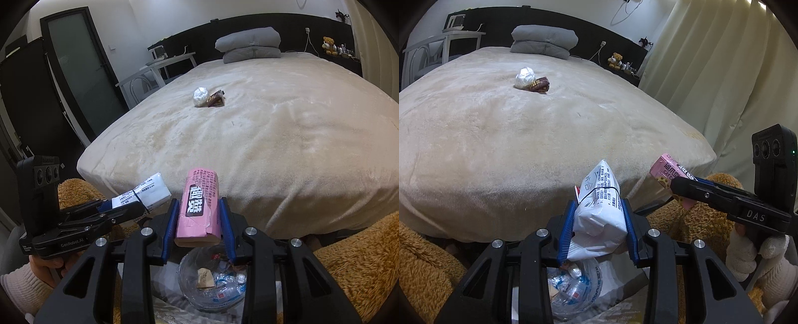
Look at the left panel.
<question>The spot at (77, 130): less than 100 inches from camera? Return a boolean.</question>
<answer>True</answer>
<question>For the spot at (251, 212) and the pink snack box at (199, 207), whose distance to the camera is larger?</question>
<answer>For the spot at (251, 212) versus the pink snack box at (199, 207), the deeper object is the spot at (251, 212).</answer>
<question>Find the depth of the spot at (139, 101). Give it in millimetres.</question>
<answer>In this image, the depth of the spot at (139, 101) is roughly 1588 millimetres.</answer>
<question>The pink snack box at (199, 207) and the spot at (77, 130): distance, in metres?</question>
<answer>The distance from the pink snack box at (199, 207) to the spot at (77, 130) is 1.473 metres.</answer>
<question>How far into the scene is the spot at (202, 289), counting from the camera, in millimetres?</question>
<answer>Relative to the camera, the spot at (202, 289) sits at a depth of 421 millimetres.</answer>
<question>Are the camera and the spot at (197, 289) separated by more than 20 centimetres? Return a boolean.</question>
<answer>True</answer>
